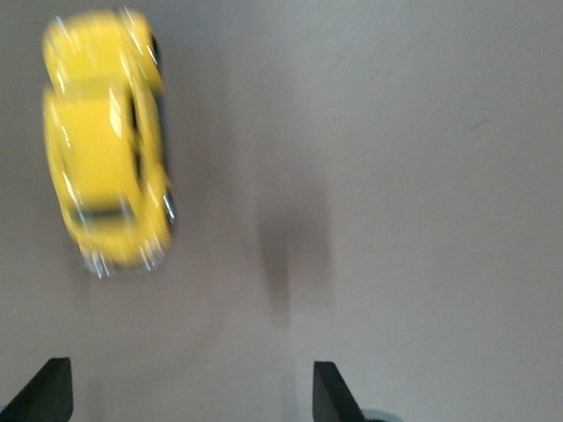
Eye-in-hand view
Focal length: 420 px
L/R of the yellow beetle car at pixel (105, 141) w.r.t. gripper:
left
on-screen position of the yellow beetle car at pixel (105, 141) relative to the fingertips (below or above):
above
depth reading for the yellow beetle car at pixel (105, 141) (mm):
148
